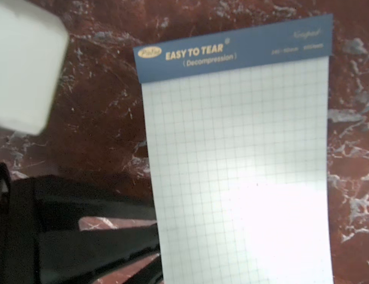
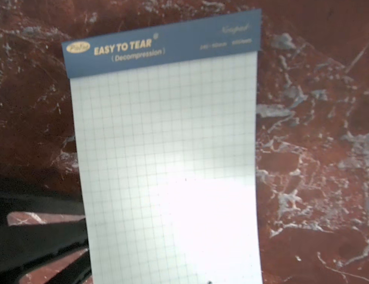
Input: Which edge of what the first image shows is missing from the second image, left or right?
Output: left
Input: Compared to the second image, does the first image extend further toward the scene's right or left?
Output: left
